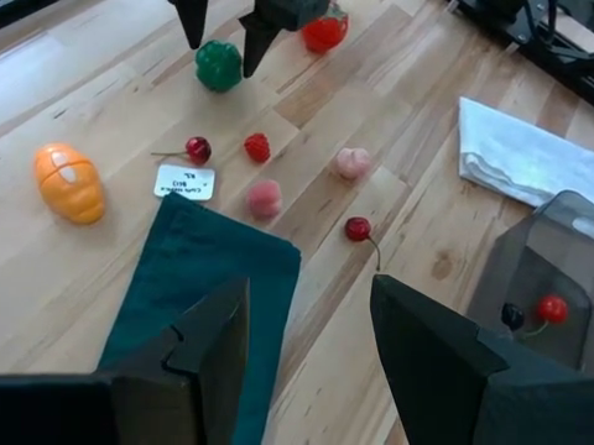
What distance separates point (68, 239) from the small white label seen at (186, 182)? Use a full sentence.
The Euclidean distance from point (68, 239) to the small white label seen at (186, 182) measures 10.6 cm.
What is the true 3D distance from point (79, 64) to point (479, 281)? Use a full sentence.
Point (479, 281) lies at a distance from point (79, 64) of about 44.6 cm.
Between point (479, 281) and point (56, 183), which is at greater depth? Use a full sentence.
For point (479, 281) versus point (56, 183), the deeper object is point (479, 281).
